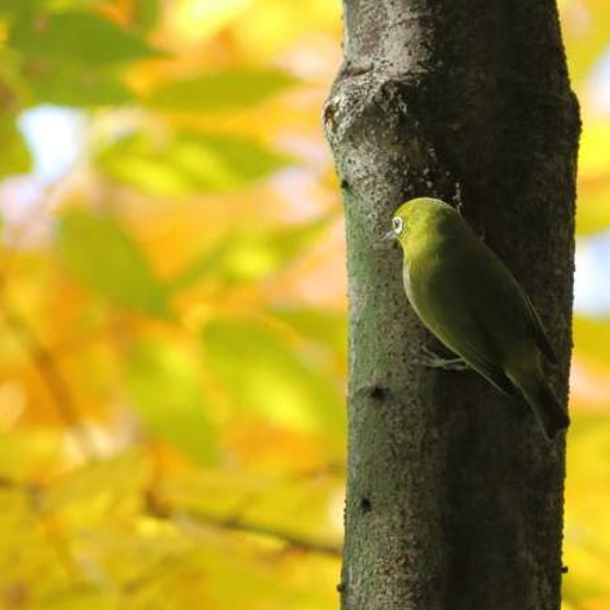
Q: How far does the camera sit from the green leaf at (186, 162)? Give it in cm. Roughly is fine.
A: 96 centimeters
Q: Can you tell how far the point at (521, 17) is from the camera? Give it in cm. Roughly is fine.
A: 59 centimeters
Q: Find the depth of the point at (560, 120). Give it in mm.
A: 597 millimeters
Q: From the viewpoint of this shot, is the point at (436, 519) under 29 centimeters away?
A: no
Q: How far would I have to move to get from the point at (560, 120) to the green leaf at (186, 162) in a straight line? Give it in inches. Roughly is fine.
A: 16 inches
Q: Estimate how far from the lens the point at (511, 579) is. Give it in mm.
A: 566 millimeters
